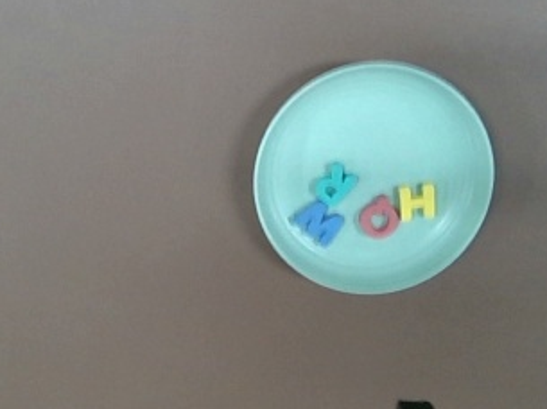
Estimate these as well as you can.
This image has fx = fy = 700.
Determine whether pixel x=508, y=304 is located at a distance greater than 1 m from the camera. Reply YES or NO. NO.
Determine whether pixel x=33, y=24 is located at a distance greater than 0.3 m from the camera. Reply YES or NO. YES.
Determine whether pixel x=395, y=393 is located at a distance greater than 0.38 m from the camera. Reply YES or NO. YES.
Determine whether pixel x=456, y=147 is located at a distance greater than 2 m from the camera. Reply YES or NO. NO.
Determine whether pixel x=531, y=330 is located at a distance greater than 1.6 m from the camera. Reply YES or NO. NO.
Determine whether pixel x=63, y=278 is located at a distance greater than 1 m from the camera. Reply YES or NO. NO.
